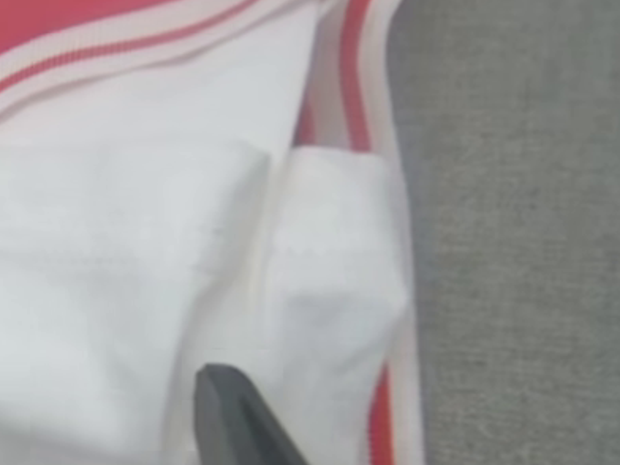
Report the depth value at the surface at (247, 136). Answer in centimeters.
12.2
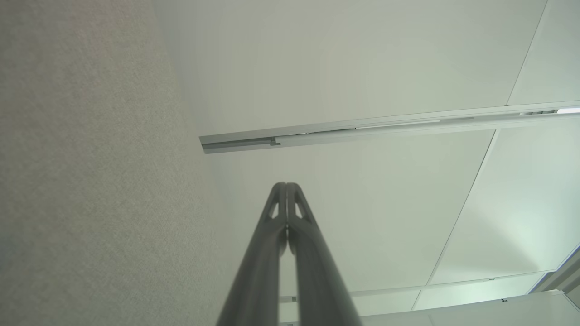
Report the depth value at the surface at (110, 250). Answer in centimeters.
16.6
